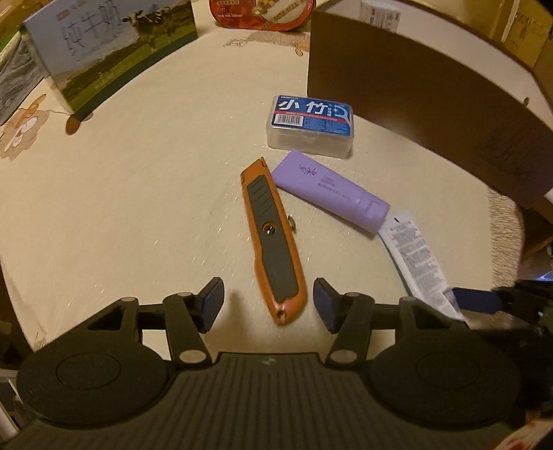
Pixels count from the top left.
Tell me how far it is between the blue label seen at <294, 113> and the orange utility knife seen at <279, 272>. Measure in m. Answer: 0.152 m
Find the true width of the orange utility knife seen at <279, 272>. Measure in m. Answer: 0.031 m
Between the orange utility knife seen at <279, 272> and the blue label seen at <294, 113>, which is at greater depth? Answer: the blue label
